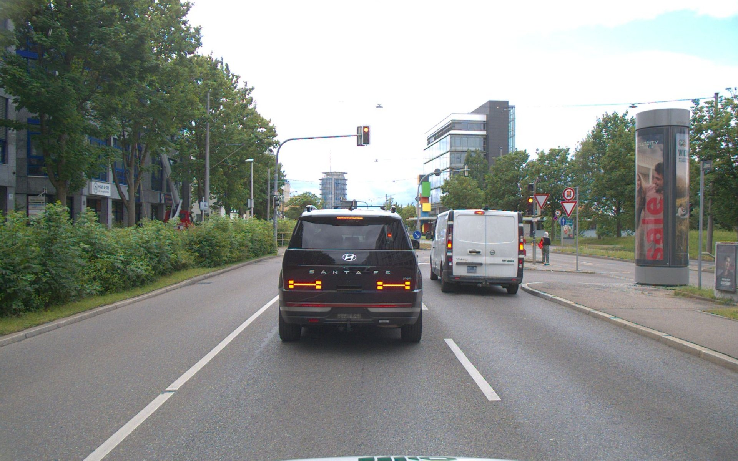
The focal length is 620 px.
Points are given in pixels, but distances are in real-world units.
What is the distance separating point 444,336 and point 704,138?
39.4m

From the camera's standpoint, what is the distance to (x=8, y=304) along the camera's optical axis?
384 inches

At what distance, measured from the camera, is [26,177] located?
33817 millimetres

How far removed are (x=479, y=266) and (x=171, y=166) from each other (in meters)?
37.6

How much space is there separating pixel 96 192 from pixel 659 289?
31.1m

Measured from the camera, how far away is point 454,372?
676 cm

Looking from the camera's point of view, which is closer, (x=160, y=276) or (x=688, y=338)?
(x=688, y=338)

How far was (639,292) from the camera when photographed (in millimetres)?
15176

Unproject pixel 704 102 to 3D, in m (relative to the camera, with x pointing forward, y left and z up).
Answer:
(41.04, -21.79, 7.85)

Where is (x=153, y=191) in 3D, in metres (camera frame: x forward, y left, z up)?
(47.33, 16.90, 2.60)

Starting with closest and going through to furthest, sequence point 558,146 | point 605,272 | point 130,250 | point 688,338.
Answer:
1. point 688,338
2. point 130,250
3. point 605,272
4. point 558,146

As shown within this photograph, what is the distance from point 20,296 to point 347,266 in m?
5.99

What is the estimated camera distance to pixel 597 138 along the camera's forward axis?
6701 centimetres

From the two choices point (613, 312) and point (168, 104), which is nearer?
point (613, 312)

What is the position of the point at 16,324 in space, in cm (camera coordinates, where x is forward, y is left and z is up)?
(935, 540, -140)

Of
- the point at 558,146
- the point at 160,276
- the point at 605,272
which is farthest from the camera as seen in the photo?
the point at 558,146

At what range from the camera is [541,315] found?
1117 cm

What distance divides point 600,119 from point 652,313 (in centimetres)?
6319

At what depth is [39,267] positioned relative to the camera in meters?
10.5

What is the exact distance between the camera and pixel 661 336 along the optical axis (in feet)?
28.9

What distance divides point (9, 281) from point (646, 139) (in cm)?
1619

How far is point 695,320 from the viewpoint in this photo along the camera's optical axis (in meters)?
10.0

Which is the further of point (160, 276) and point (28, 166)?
point (28, 166)
